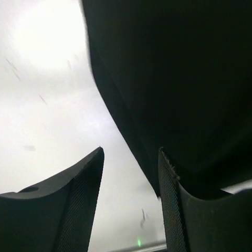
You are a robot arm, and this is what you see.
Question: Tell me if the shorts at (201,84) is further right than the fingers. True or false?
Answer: True

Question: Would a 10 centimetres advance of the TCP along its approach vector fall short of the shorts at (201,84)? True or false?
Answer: False

